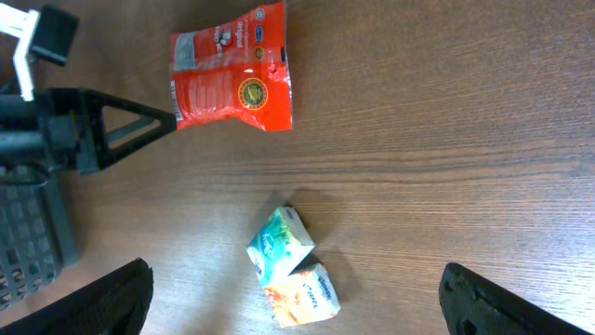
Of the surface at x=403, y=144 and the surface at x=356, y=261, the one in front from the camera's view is the surface at x=403, y=144.
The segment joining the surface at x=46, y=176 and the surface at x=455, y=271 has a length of 0.304 m.
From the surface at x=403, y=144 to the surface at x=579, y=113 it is 0.115 m.
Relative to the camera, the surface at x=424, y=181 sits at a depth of 0.257 m.
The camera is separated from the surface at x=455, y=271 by 0.088 m.
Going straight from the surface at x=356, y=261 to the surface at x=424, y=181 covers 0.107 m.
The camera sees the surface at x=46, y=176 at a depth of 0.251 m.
